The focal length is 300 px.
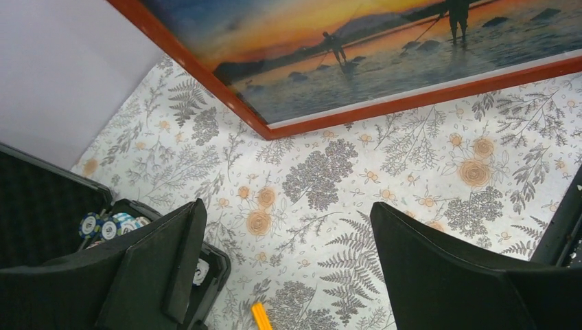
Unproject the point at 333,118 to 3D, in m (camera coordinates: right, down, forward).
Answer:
(0.062, -0.075, 0.447)

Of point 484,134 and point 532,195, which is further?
point 484,134

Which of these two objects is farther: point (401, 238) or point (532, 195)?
point (532, 195)

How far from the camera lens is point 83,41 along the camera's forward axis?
1.517 feet

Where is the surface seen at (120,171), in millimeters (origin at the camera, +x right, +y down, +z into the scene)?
(-313, 6, 533)

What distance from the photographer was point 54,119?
19.09 inches

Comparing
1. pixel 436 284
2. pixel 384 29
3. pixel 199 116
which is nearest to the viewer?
pixel 436 284

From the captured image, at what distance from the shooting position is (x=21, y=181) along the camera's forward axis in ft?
1.30

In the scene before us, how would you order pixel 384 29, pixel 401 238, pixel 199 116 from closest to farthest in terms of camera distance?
pixel 401 238 < pixel 384 29 < pixel 199 116

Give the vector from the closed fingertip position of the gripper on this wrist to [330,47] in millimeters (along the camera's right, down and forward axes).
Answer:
(42, -145, 160)

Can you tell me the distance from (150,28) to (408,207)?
384mm

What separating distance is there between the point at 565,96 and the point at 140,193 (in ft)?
2.25

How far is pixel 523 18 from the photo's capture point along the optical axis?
0.28m

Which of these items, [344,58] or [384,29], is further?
[344,58]

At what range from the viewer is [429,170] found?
434 millimetres

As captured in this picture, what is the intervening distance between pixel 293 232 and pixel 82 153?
17.23 inches

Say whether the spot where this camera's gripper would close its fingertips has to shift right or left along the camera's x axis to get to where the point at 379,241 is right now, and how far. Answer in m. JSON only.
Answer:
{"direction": "right", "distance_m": 0.042}

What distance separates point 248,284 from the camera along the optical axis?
438mm

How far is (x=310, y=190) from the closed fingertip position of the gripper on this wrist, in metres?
0.31

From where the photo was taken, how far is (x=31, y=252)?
16.11 inches

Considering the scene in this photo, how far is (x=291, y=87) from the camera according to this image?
1.222ft

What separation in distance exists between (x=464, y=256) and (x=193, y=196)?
466 millimetres

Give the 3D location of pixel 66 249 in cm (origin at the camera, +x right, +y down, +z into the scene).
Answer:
(-33.5, 12.1, 43.3)

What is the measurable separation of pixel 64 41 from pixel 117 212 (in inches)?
10.61

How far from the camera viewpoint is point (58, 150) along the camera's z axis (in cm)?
51.6

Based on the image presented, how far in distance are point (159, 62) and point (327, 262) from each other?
49.7 cm

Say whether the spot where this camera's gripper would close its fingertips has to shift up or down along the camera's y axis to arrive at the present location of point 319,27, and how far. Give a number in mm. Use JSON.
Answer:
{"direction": "up", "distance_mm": 154}
